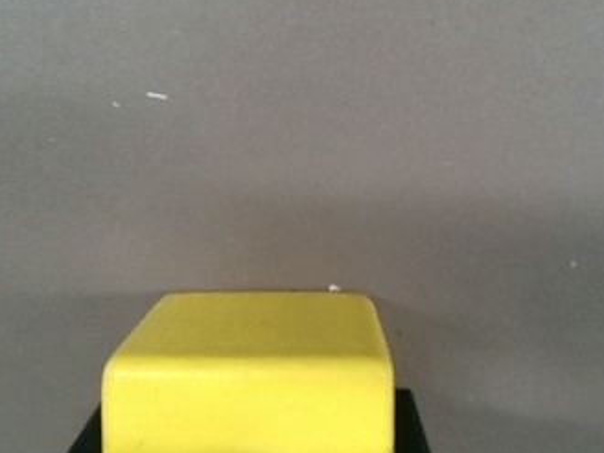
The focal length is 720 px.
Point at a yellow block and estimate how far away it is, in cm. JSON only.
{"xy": [247, 404], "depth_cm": 12.1}
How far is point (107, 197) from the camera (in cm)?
16.3
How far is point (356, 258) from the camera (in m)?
0.163
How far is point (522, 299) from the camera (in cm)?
16.3
